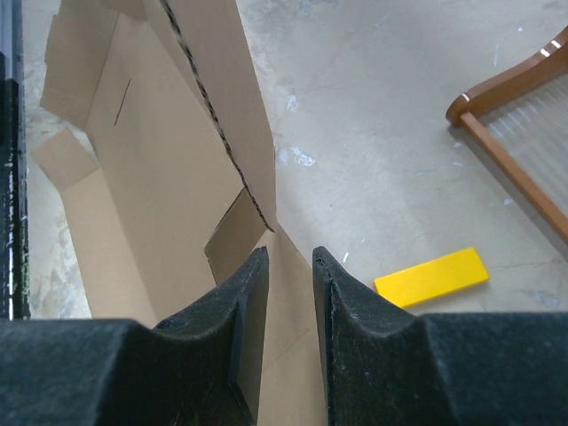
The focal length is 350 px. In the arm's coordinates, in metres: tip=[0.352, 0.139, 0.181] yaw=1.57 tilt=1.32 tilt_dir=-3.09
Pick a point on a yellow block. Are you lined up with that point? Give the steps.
Yellow block: pixel (448, 274)
Where the gripper would land, going straight down: (327, 315)
Gap right in the picture ≈ 0.102 m
Gap up in the picture ≈ 0.027 m
Picture right, in the arm's axes = (cos(yaw), sin(yaw)) = (cos(1.57), sin(1.57)) = (0.001, 1.000)
Picture up, in the arm's axes = (-sin(yaw), cos(yaw)) = (-1.000, 0.001)
Move = gap right × picture right + gap up × picture up = 0.102 × (0.001, 1.000) + 0.027 × (-1.000, 0.001) = (-0.027, 0.102) m
Goal = tip + move = (0.352, 0.139) + (-0.027, 0.102) = (0.325, 0.241) m
Distance to move = √((-0.027)² + 0.102²) = 0.106 m
Lined up (within 0.02 m)? 0.106 ≥ 0.02, so no
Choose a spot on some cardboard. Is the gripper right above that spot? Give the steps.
Cardboard: pixel (137, 230)
Where the gripper would land, going straight down: (327, 315)
Gap right in the picture ≈ -0.187 m
Gap up in the picture ≈ 0.087 m
Picture right, in the arm's axes = (cos(yaw), sin(yaw)) = (cos(1.57), sin(1.57)) = (0.001, 1.000)
Picture up, in the arm's axes = (-sin(yaw), cos(yaw)) = (-1.000, 0.001)
Move = gap right × picture right + gap up × picture up = -0.187 × (0.001, 1.000) + 0.087 × (-1.000, 0.001) = (-0.087, -0.187) m
Goal = tip + move = (0.352, 0.139) + (-0.087, -0.187) = (0.265, -0.048) m
Distance to move = √((-0.087)² + (-0.187)²) = 0.206 m
Lined up (within 0.02 m)? 0.206 ≥ 0.02, so no
